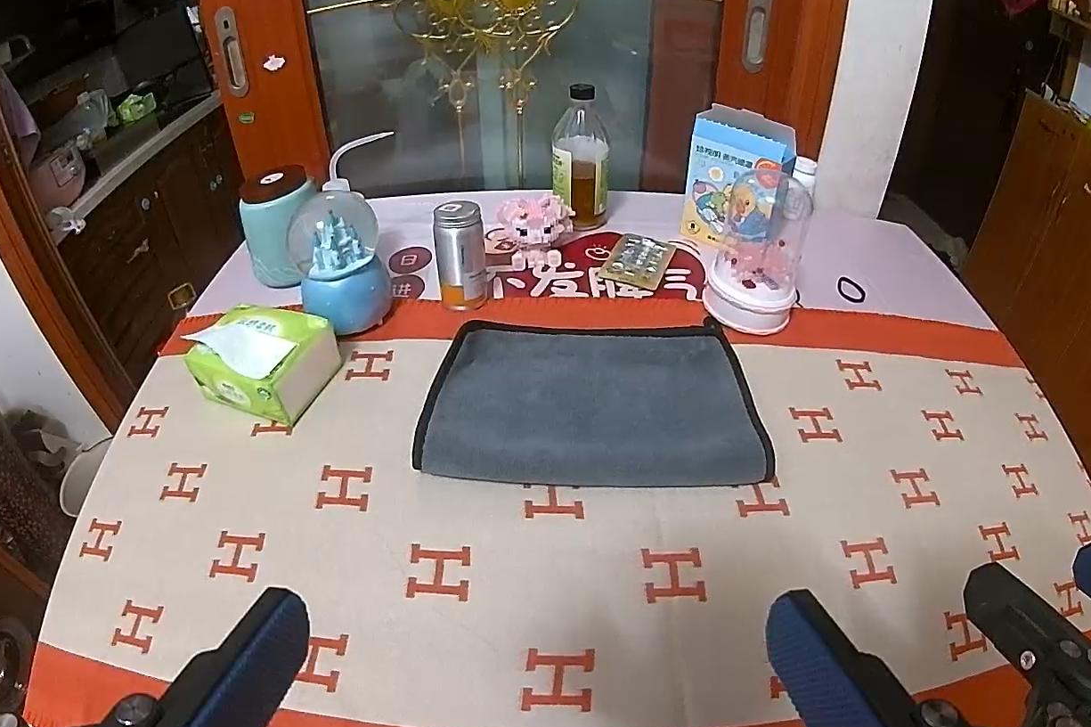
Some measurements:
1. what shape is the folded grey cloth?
It's roughly rectangular.
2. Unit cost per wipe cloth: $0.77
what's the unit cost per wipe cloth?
$0.77
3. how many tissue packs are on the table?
There is one tissue pack on the table.
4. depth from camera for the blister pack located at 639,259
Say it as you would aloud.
sixty-five centimetres
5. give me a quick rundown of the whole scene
A table with a cream cover patterned with orange-red H shapes has a folded grey cloth with black edging in the middle. Around the back and left are a green tissue pack, a blue-based snow globe, a silver can, a pink figure, a bottle of brown liquid, a light blue box and a clear dome on a white base. Dark gripper parts show along the bottom edge, with glass-panelled doors behind the table.
